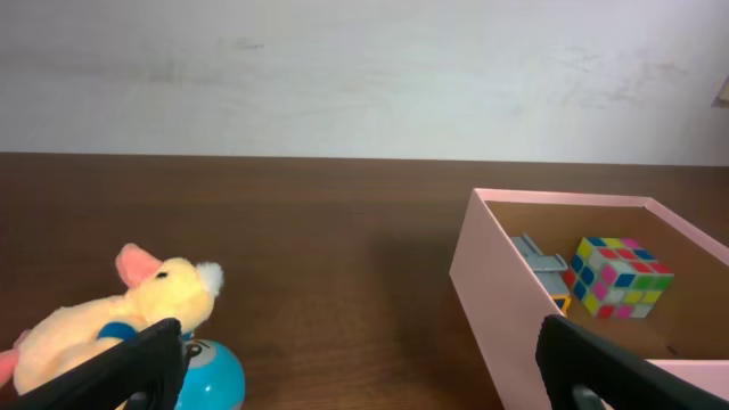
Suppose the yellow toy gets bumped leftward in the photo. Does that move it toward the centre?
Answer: No.
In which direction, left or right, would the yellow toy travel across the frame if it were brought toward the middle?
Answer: Right.
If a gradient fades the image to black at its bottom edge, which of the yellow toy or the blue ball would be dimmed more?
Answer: The blue ball.
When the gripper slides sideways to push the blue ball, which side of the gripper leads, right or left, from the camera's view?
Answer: Left.
